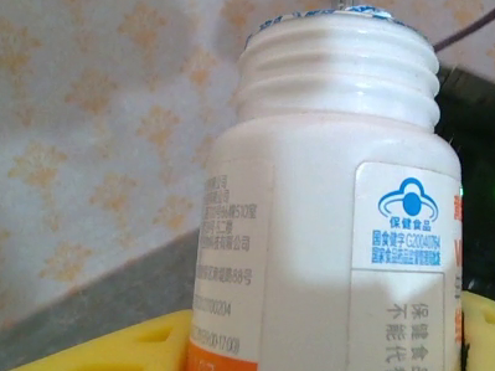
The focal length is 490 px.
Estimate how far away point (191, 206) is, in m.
0.679
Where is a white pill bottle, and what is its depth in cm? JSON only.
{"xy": [326, 331], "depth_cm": 6.1}
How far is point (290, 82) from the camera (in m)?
0.074
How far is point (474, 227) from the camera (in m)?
0.245
